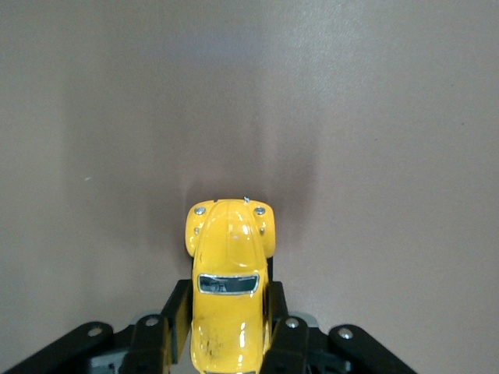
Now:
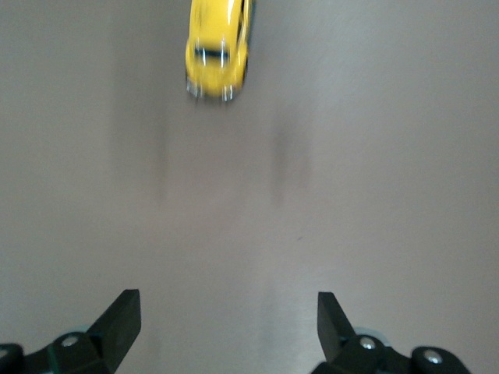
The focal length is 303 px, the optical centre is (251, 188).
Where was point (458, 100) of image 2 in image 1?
out of view
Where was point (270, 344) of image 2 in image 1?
out of view
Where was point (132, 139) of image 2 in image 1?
hidden
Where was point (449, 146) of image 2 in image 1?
out of view
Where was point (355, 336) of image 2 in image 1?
on the gripper
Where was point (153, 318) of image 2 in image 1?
out of view
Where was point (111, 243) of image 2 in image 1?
out of view
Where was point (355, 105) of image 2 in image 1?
[428, 300]
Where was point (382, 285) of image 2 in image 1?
out of view
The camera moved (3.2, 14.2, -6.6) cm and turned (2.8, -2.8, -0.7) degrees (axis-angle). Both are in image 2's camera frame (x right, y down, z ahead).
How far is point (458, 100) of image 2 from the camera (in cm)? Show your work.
Same point in image 1: out of view, so can't triangulate
Depth ~ 23.0 cm
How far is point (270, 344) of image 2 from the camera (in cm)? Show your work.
Same point in image 1: out of view, so can't triangulate
Depth ~ 25.2 cm
